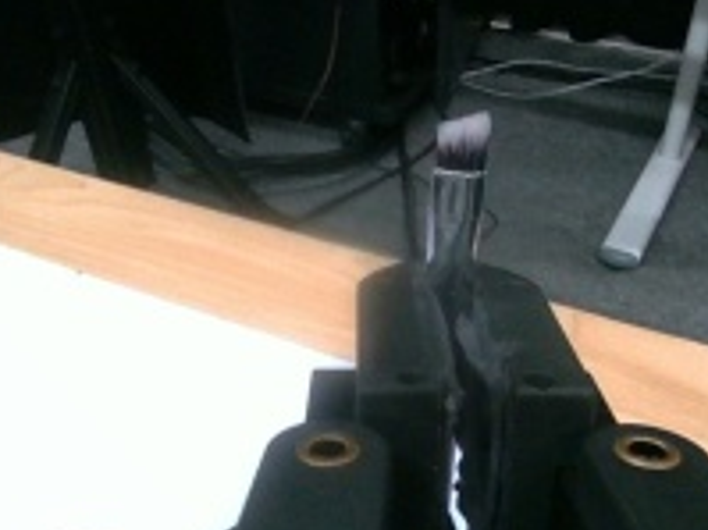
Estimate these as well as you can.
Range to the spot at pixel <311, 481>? roughly 0.07 meters
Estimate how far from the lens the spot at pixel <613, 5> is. roughly 1.92 meters
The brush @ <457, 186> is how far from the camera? roughly 0.10 meters
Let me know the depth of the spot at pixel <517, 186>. roughly 1.54 meters
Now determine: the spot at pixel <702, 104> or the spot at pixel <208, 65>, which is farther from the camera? the spot at pixel <702, 104>
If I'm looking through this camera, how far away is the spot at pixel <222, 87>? roughly 1.45 meters
